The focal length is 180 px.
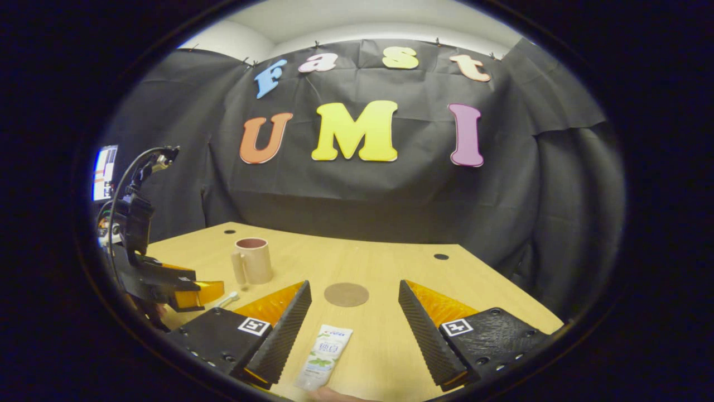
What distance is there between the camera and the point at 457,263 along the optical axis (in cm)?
48.4

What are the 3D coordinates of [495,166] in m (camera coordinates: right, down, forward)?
(0.564, -0.182, 0.564)

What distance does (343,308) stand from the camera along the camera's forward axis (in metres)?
0.293

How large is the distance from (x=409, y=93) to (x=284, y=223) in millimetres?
879

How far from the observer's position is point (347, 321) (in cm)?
25.4

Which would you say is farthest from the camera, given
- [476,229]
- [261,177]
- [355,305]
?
[261,177]

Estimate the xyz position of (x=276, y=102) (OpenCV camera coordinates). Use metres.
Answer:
(-0.462, -0.654, 0.763)

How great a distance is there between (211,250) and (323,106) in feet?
2.719

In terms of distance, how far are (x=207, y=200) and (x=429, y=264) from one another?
1202 millimetres

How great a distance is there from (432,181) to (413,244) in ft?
0.935

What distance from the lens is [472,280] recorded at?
371 mm

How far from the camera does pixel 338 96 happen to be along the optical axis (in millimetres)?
708

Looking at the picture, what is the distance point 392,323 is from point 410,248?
409 mm

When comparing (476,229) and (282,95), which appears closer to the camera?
(476,229)

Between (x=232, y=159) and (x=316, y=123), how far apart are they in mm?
524

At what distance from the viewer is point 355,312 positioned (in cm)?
28.0

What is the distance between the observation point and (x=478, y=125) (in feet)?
1.820

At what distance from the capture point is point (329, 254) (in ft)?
1.808

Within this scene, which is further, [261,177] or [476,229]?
[261,177]

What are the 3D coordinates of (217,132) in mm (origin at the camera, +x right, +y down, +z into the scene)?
(-911, -535, 775)

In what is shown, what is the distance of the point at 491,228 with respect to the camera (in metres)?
0.600

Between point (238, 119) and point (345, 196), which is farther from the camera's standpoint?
point (238, 119)

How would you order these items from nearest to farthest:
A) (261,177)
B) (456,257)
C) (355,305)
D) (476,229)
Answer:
(355,305) → (456,257) → (476,229) → (261,177)
